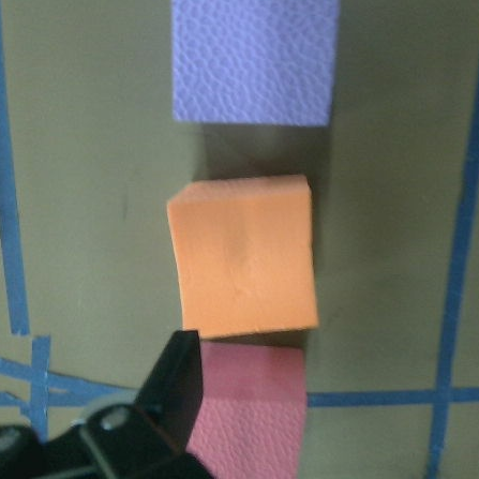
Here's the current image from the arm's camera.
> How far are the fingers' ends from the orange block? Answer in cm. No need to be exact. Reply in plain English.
8 cm from the fingertips.
